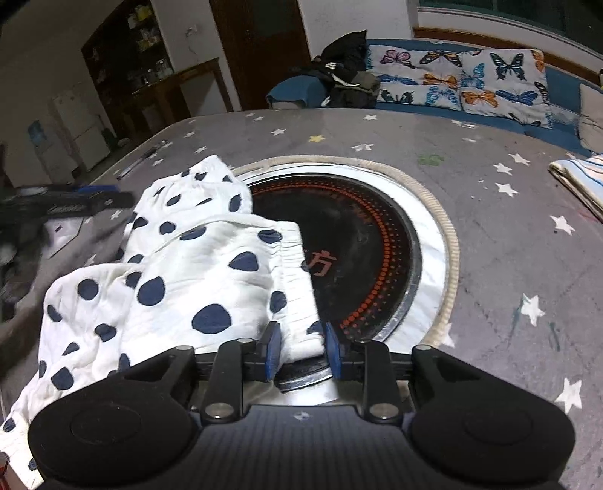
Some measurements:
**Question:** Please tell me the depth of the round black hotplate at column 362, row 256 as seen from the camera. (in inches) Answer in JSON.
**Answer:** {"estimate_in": 8.1}

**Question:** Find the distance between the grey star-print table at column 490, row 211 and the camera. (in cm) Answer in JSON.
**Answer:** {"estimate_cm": 20.8}

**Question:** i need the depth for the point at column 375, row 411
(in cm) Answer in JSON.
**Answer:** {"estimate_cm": 5.7}

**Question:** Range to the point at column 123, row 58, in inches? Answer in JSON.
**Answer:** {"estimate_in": 95.6}

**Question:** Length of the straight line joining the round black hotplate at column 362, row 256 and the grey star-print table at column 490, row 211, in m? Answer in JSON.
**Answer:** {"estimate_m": 0.132}

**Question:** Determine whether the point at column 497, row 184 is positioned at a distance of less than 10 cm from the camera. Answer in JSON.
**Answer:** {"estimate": false}

